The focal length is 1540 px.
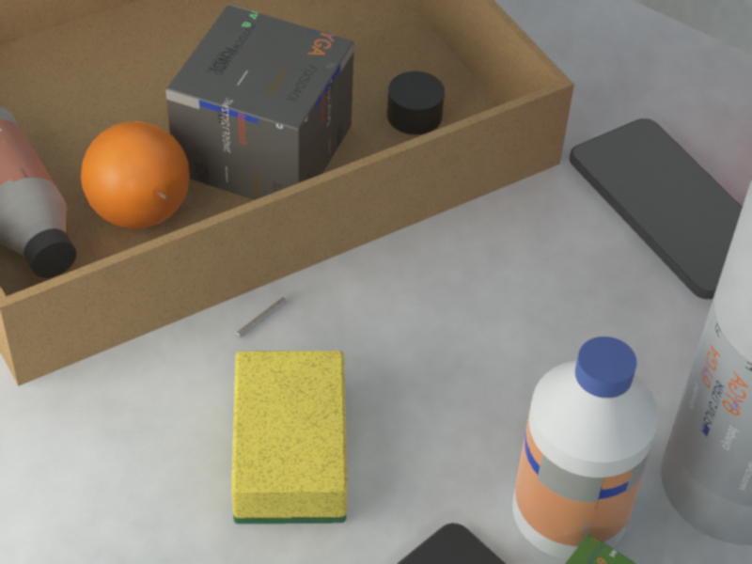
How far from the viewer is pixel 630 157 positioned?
1070mm

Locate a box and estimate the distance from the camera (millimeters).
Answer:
(261,103), 984 millimeters

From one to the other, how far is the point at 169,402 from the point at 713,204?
39.2 centimetres

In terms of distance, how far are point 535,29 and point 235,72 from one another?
27.4cm

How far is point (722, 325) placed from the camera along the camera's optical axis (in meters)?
0.780

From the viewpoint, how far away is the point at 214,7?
1.165m

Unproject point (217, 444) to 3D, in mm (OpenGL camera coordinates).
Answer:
(-94, -96, -913)

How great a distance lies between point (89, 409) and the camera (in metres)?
0.925

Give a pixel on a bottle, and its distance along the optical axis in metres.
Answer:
(31,205), 0.965 metres

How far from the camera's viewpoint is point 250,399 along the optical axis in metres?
0.890

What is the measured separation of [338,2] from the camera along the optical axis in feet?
3.852

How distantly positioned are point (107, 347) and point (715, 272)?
15.49 inches

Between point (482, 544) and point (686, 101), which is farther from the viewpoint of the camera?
point (686, 101)

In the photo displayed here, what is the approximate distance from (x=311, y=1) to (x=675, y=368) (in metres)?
0.415

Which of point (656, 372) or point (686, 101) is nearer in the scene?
point (656, 372)

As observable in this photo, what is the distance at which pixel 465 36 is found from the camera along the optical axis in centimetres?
111.4

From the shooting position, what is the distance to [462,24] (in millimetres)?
1111

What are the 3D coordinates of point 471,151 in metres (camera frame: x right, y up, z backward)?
(0.063, 0.085, -1.010)

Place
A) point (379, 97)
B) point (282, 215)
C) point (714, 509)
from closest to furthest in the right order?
point (714, 509) → point (282, 215) → point (379, 97)
